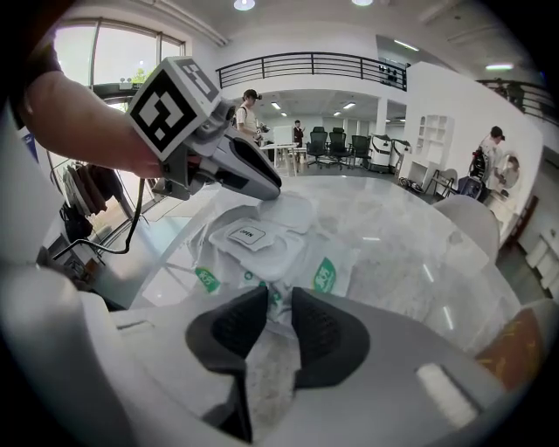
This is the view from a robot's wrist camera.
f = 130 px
<question>What depth would a depth sensor at the camera report for point (303, 166)? Round it. Don't use digits.</question>
<answer>Thirteen feet</answer>
<question>Does point (307, 161) fall at a range of less than 7 feet from the camera?</question>
<answer>No</answer>
<question>Distance to point (343, 161) exceeds distance to point (358, 152) by how much? Round it. Don't use digits.</question>
<answer>Three feet</answer>
<question>Estimate the extra distance from the camera to point (297, 121) compared with point (341, 237). Round it. Don't use digits.</question>
<answer>Thirteen feet</answer>
<question>What's the length of the vector from point (297, 121) to point (343, 161)? Round it. Don't use digits.</question>
<answer>Seven feet</answer>
<question>Using depth, how far is point (303, 166) from point (341, 237)? Round it. Don't use digits.</question>
<answer>Fourteen feet</answer>
<question>Any idea how far point (182, 271) is from point (358, 152)? Round it. Don't use digits.</question>
<answer>Fifteen feet</answer>
